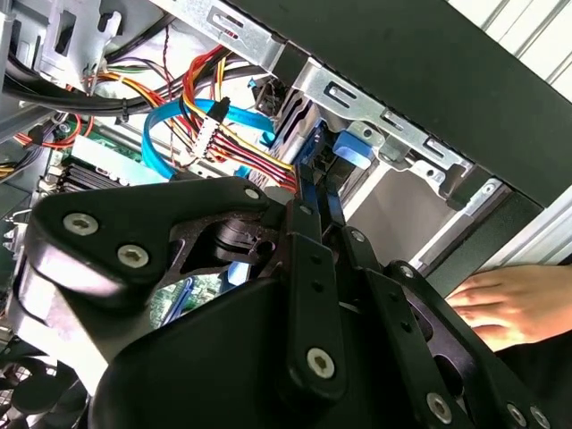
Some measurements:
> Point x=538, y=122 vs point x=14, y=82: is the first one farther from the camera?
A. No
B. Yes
A. No
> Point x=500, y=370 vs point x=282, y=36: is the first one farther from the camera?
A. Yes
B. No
B. No
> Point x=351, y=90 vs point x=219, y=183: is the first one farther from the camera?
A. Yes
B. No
A. Yes
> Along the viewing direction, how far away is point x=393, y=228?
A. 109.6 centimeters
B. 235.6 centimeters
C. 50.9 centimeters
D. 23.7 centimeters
D. 23.7 centimeters
